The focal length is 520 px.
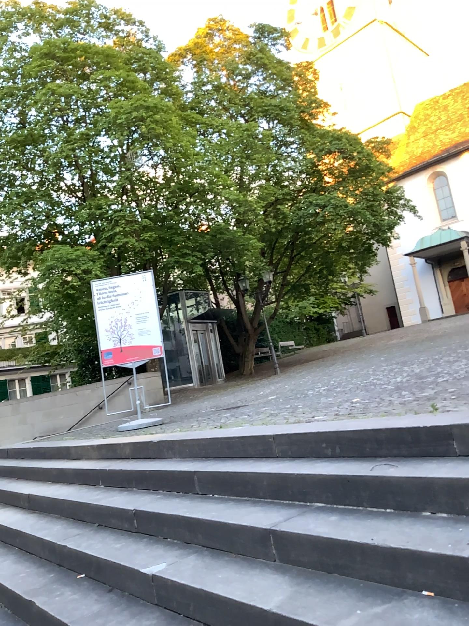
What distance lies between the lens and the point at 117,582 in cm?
270

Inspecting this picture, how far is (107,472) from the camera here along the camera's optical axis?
4262 mm

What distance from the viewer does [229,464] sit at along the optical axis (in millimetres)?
3307

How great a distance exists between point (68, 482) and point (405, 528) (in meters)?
3.29

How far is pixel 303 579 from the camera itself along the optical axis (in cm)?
201

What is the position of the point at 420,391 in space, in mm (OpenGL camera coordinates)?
(1435, -653, -3957)

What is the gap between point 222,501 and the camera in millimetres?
2867

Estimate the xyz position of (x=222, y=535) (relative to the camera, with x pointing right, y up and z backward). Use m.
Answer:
(-0.05, -1.13, -2.54)

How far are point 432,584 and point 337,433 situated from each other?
3.81 feet

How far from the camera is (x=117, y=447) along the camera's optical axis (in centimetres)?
457

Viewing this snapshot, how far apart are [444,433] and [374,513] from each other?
0.52m

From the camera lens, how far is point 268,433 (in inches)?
128

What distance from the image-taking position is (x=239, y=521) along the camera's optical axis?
98.1 inches

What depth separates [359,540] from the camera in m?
1.90

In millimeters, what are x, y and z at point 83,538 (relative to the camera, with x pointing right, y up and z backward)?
(-971, -1496, -3328)
